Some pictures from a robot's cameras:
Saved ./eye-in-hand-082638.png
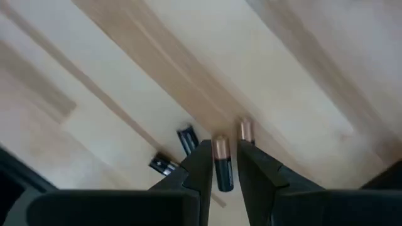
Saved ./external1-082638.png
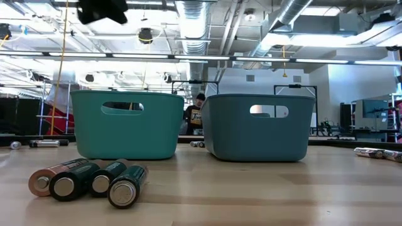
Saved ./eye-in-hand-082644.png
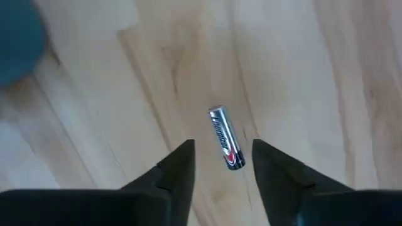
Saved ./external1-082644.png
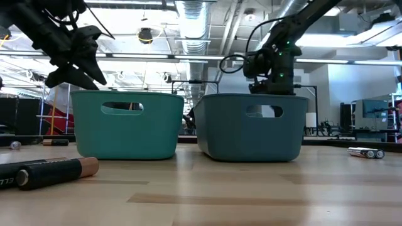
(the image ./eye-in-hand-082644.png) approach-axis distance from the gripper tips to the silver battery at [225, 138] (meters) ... 0.04
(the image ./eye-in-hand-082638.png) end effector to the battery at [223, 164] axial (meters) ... 0.05
